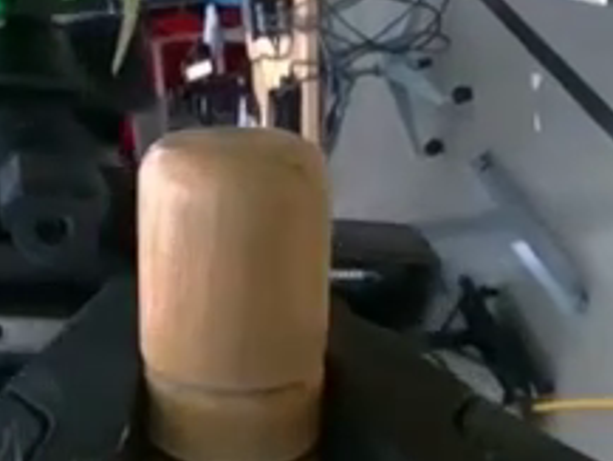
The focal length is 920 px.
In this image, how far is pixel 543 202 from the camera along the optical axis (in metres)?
2.819

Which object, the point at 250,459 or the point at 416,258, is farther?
the point at 416,258

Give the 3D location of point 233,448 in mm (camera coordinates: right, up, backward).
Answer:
(-7, -18, -79)

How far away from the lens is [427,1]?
331.9 centimetres

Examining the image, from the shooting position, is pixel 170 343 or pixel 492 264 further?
pixel 492 264

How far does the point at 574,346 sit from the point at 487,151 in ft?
2.320

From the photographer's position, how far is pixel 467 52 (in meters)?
3.151

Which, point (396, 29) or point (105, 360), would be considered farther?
point (396, 29)

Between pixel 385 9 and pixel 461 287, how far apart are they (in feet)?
3.415

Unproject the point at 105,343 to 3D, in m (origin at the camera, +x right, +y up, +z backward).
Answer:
(-0.019, -0.011, -0.085)

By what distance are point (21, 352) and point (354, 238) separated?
3.06 inches

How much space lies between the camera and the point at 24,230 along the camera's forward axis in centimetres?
18.6

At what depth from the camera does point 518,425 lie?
0.074 m

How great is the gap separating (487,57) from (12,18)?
2.884 m

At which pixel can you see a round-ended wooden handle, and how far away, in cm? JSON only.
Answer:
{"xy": [230, 264], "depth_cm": 7.5}

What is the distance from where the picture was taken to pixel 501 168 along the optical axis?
10.097 feet

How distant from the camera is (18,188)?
185 millimetres

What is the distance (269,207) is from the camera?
0.244ft
